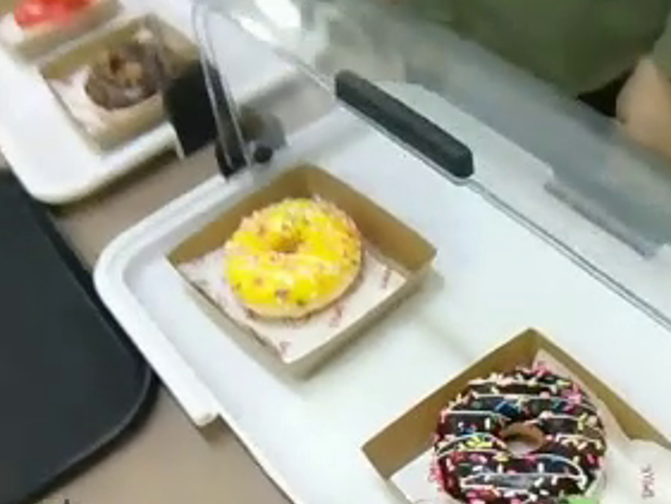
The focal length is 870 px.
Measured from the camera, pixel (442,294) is 57.7 cm away.
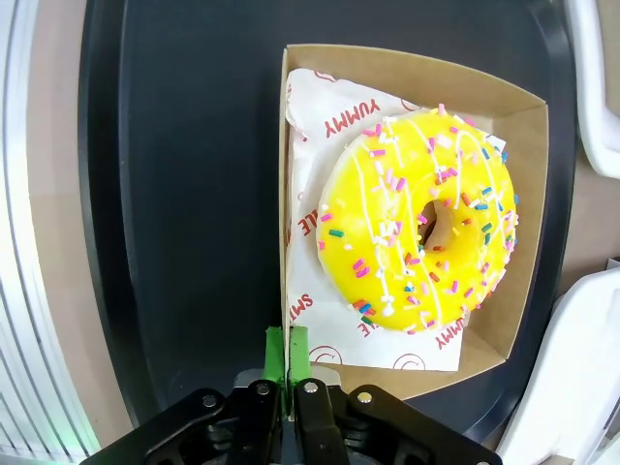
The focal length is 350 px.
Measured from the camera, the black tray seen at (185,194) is 14.2 cm away.
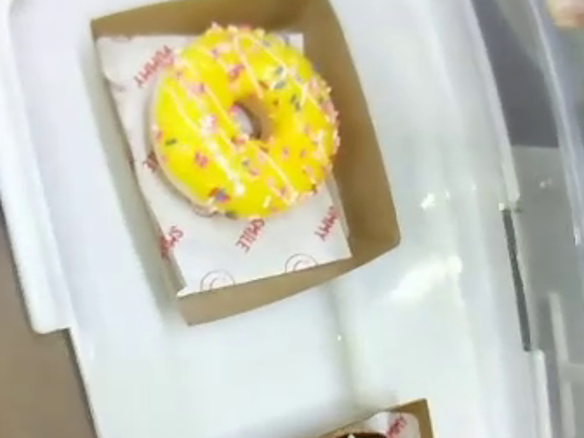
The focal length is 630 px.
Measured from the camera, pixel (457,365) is 31.6 cm away.
